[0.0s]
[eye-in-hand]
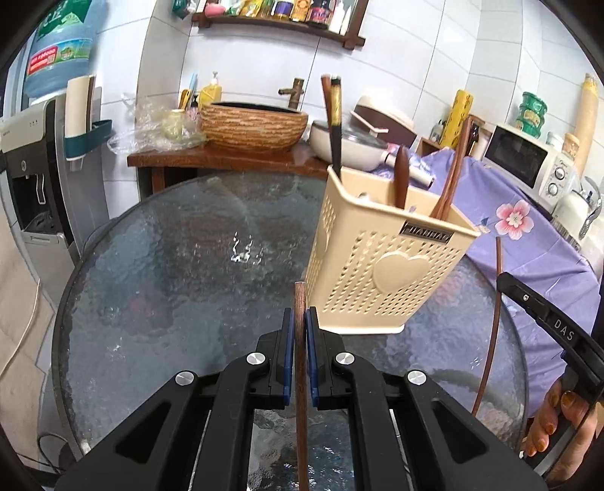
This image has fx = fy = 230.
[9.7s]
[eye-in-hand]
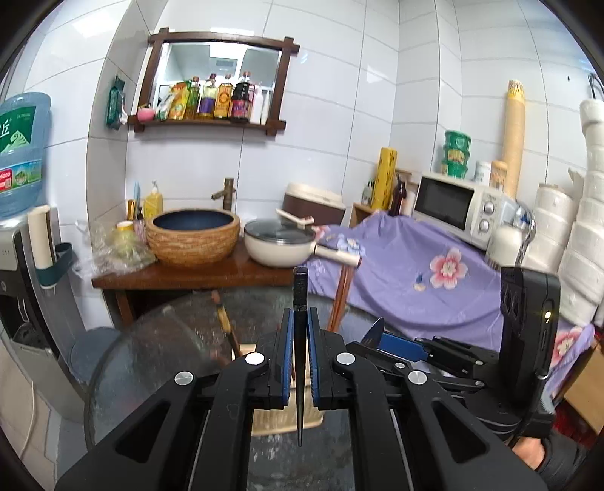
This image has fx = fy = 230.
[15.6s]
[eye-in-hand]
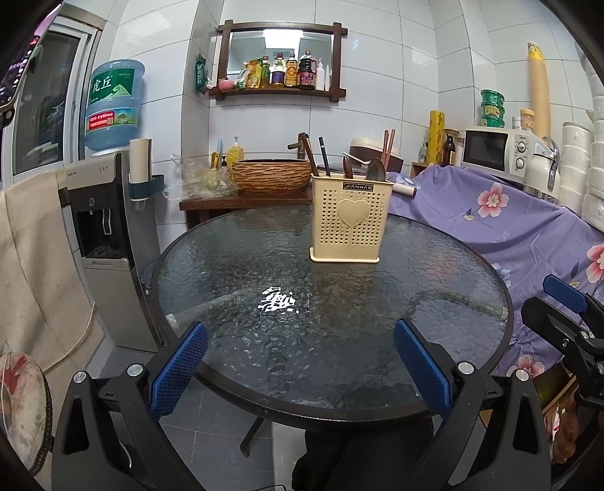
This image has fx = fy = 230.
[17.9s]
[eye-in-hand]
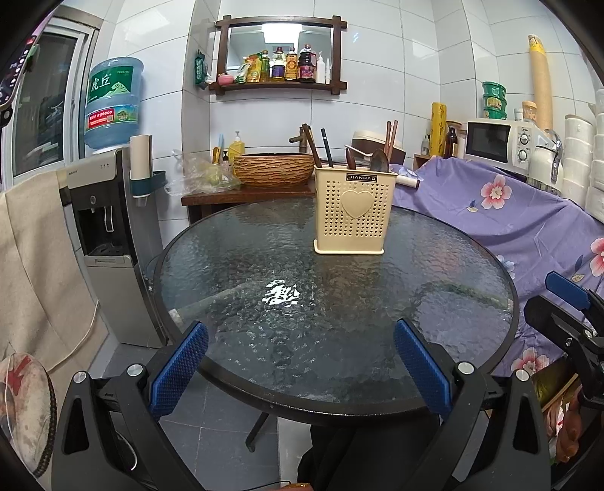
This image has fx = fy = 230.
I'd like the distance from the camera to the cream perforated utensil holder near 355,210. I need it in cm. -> The camera's distance to the cream perforated utensil holder near 355,210 comes out to 38.6 cm.
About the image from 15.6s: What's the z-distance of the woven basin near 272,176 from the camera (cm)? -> Looking through the camera, the woven basin near 272,176 is about 90.2 cm away.
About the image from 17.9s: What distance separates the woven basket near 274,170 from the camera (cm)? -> From where the picture was taken, the woven basket near 274,170 is about 89.4 cm away.
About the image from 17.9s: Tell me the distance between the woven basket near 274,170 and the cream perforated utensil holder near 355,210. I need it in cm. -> Between the woven basket near 274,170 and the cream perforated utensil holder near 355,210, the distance is 60.8 cm.
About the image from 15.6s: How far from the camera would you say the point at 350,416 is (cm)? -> The z-distance from the camera to the point at 350,416 is 16.1 cm.
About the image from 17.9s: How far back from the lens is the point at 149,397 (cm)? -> The point at 149,397 sits 5.4 cm from the camera.
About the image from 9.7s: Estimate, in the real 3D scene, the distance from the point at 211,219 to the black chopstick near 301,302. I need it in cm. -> The distance of the point at 211,219 from the black chopstick near 301,302 is about 95.5 cm.
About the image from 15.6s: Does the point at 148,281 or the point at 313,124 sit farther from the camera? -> When the point at 148,281 and the point at 313,124 are compared by camera distance, the farther is the point at 313,124.
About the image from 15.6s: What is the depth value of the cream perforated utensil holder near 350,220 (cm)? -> In camera coordinates, the cream perforated utensil holder near 350,220 has a depth of 39.5 cm.
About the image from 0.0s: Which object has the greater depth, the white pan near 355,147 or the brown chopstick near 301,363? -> Of the two, the white pan near 355,147 and the brown chopstick near 301,363, the farther is the white pan.
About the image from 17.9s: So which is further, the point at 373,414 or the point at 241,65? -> Of the point at 373,414 and the point at 241,65, the one sitting further away is the point at 241,65.
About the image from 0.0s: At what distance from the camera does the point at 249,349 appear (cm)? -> The camera sees the point at 249,349 at a depth of 21.0 cm.
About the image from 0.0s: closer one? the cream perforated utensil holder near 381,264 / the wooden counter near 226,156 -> Of the cream perforated utensil holder near 381,264 and the wooden counter near 226,156, the one in front from the camera's view is the cream perforated utensil holder.
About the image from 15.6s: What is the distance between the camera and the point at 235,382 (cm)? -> The depth of the point at 235,382 is 19.2 cm.
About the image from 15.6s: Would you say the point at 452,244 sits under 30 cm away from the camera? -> no
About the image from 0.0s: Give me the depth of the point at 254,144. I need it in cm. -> The camera's distance to the point at 254,144 comes out to 64.6 cm.
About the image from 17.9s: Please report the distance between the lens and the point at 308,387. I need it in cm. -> Relative to the camera, the point at 308,387 sits at a depth of 18.8 cm.
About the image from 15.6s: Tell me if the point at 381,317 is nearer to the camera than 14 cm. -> no
